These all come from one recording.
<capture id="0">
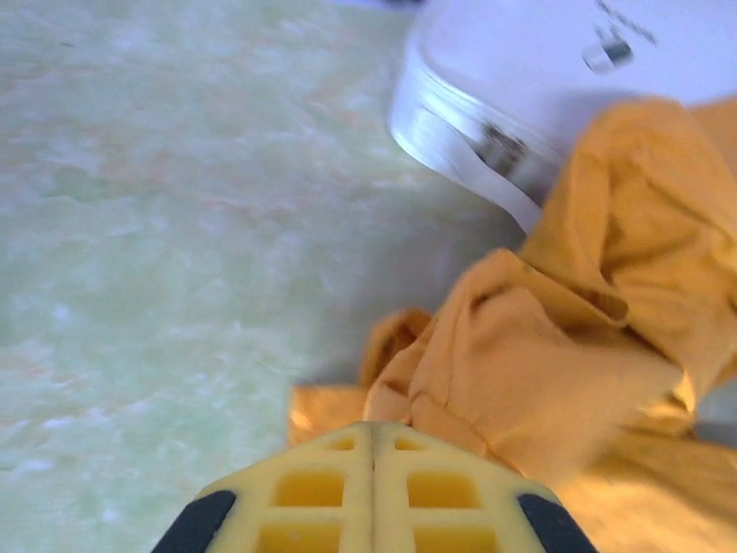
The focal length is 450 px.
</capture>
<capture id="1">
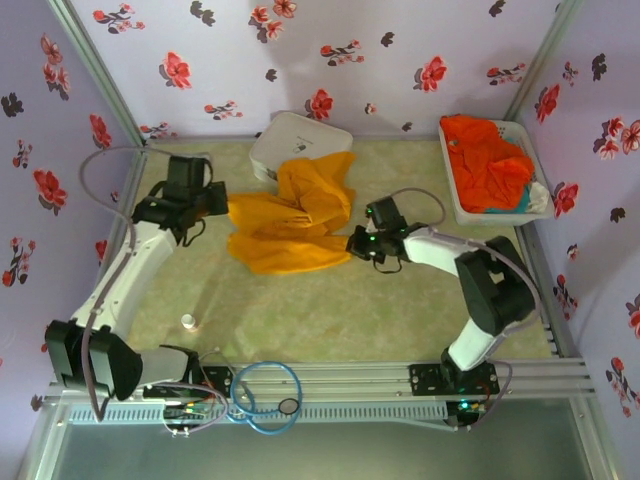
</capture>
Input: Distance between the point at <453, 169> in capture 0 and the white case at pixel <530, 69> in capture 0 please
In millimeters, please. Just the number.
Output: 86
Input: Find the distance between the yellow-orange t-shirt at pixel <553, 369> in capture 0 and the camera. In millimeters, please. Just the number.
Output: 239
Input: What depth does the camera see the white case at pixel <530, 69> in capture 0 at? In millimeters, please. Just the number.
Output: 301
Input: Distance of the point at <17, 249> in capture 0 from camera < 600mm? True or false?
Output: True
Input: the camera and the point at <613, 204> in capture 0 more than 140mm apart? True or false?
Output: True
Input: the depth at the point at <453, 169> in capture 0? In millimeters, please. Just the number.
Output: 351
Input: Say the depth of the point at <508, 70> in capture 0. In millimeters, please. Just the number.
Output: 298
